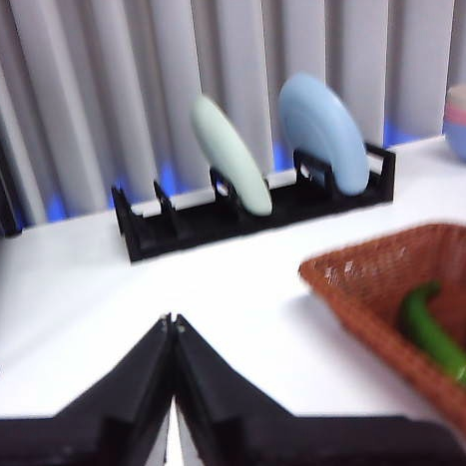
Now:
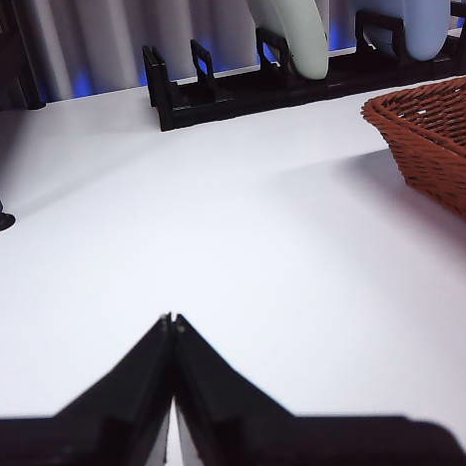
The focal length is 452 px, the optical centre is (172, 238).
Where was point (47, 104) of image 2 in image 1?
[23, 231]
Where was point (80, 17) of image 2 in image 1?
[53, 153]
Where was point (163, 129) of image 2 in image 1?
[132, 260]
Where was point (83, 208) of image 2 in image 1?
[62, 356]
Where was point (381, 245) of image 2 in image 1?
[323, 396]
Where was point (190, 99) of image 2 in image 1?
[155, 233]
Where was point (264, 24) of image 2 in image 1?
[215, 167]
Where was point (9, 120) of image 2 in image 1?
out of view
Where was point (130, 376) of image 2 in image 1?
on the gripper
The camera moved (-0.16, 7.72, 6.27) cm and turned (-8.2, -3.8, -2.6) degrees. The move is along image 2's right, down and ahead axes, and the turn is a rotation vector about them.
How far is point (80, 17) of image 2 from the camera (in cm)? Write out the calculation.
Match in image 1: (53, 153)
Lens distortion: small
Without the rotation = (53, 153) rotated by (8.2, 3.8, 2.6) degrees = (86, 81)
Parallax in y = 81 - 17 = 64 px
Pixels from centre = 81 - 238 = -157 px
Depth = (focal length * move down - pixels from centre * move ahead) / parallax = (452 * 7.72 - (-157) * 6.27) / 64 = (3489.44 - (-984.39)) / 64 = 4473.83 / 64 = 69.9 cm
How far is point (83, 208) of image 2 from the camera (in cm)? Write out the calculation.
Match in image 1: (62, 356)
Lens distortion: small
Without the rotation = (62, 356) rotated by (8.2, 3.8, 2.6) degrees = (92, 284)
Parallax in y = 284 - 208 = 76 px
Pixels from centre = 284 - 238 = 46 px
Depth = (focal length * move down - pixels from centre * move ahead) / parallax = (452 * 7.72 - 46 * 6.27) / 76 = (3489.44 - 288.42) / 76 = 3201.02 / 76 = 42.1 cm
